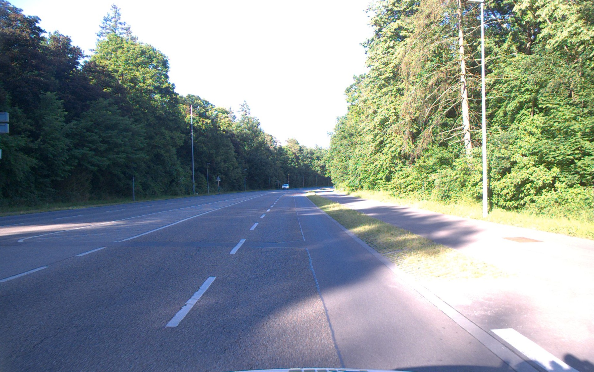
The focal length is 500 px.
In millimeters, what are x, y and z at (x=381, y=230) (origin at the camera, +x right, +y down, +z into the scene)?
(2667, 1514, 16657)

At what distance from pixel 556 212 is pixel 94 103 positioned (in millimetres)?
38750

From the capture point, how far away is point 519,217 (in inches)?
685

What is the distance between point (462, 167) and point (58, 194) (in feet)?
107

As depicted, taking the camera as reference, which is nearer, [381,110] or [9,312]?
[9,312]

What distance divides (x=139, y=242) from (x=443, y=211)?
16.5m

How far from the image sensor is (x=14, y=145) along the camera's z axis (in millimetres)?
30786

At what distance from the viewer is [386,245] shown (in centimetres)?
1310

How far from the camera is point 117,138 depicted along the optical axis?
45.4 meters

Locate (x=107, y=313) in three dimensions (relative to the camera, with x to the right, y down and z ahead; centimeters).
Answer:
(-233, 149, 597)

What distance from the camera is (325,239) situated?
48.2 ft

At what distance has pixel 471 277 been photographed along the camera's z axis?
27.8 feet

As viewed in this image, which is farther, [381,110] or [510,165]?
[381,110]

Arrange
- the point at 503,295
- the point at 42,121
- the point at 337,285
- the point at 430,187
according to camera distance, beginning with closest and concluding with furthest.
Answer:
the point at 503,295, the point at 337,285, the point at 430,187, the point at 42,121

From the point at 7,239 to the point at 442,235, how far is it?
12.6 metres

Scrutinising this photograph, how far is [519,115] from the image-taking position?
29779 millimetres

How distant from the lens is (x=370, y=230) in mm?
16983

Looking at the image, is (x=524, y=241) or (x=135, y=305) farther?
(x=524, y=241)

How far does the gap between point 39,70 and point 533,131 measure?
34.7 metres

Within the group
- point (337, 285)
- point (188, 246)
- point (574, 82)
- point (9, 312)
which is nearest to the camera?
point (9, 312)

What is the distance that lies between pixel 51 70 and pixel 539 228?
36225 millimetres

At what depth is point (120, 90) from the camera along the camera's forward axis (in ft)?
178

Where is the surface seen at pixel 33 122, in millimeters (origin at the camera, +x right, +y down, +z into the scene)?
(-19364, -4170, 36079)
